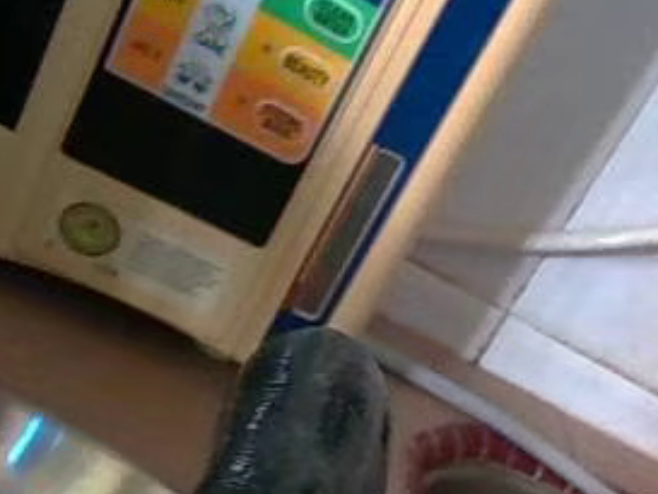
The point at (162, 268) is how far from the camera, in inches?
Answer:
13.7 inches
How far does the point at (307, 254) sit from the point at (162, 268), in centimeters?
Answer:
4.9 centimeters
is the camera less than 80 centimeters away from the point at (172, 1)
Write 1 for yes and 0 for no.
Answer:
1
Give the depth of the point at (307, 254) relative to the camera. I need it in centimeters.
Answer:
34.8 centimeters
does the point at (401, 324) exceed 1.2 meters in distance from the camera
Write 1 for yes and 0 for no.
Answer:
0
